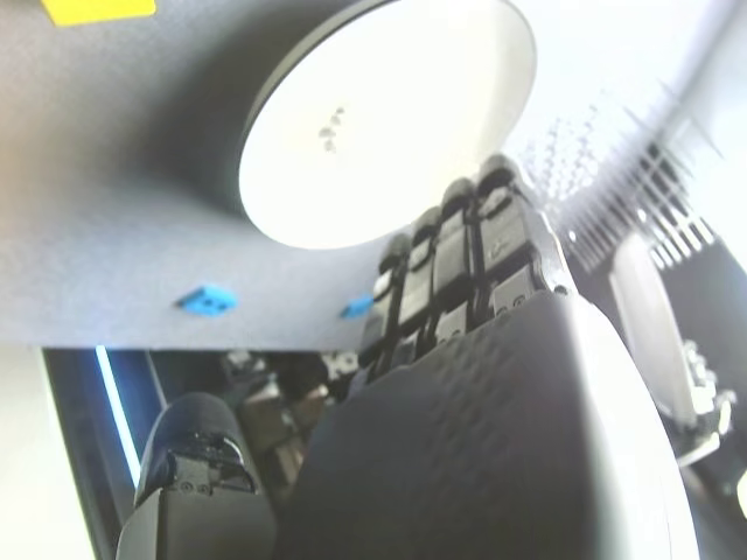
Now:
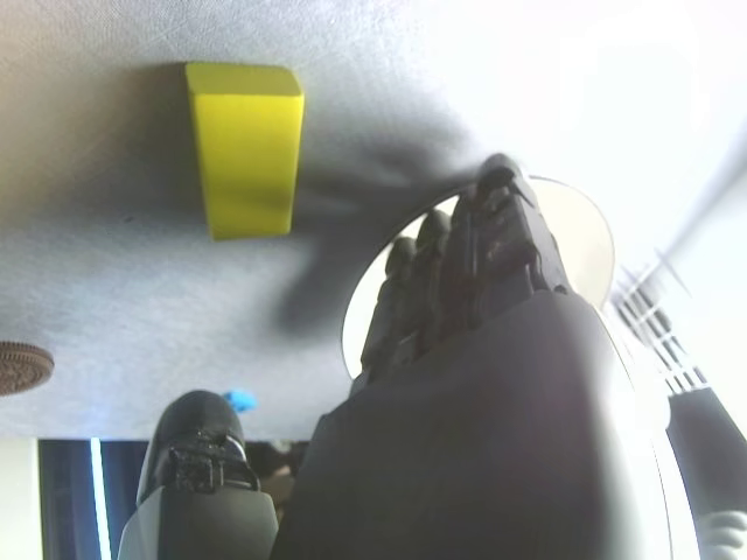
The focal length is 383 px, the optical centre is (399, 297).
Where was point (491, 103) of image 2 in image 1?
out of view
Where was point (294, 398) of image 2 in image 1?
[281, 297]
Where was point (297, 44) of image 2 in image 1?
out of view
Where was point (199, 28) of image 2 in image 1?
out of view
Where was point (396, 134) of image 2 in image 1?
out of view
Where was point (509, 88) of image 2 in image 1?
out of view
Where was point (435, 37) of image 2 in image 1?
out of view
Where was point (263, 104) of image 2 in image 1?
out of view
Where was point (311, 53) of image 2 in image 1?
out of view
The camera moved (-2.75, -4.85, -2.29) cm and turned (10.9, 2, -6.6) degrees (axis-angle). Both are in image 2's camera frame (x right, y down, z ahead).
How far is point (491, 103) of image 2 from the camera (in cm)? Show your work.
Match in image 1: out of view, so can't triangulate
Depth by eye ≈ 15.9 cm
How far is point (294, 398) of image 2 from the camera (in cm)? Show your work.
Match in image 1: (281, 297)
Lens distortion: small
With the camera's turn undone = (281, 297) rotated by (-10.9, -2, 6.6) degrees = (261, 356)
Parallax in y = 356 - 398 = -42 px
Pixels from centre = 356 - 297 = 59 px
Depth = (focal length × move down - pixels from centre × move ahead) / parallax = (383 × (-4.85) - 59 × (-2.29)) / (-42) = (-1857.55 - (-135.11)) / (-42) = -1722.44 / (-42) = 41.0 cm
